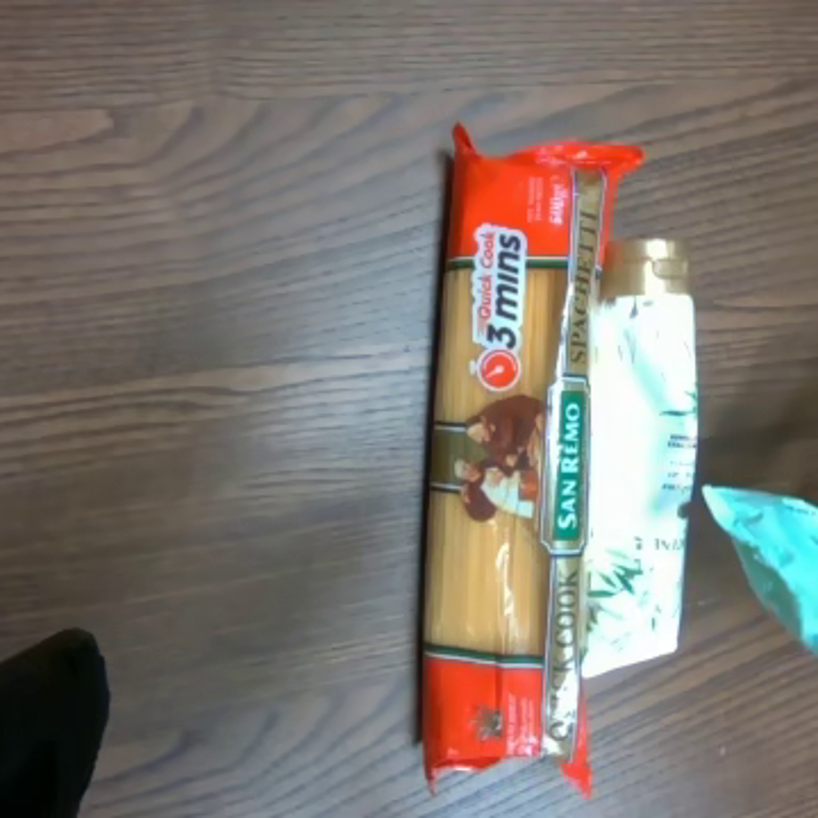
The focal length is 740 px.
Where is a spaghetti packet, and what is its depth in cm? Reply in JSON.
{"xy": [535, 194], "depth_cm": 33.4}
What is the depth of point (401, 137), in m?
0.36
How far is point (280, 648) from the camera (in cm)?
34.9
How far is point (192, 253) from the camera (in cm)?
33.9
